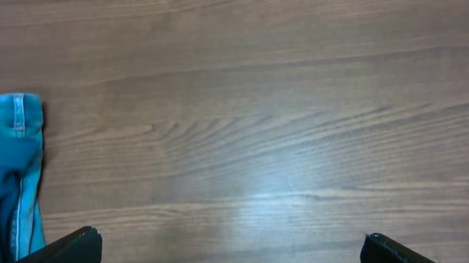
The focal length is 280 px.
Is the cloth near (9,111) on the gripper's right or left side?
left
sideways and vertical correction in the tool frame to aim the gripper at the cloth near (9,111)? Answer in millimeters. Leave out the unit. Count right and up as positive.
-309, -53
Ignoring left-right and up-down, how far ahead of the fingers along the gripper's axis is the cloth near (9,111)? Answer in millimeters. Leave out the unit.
288
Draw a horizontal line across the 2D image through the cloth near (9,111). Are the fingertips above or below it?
below
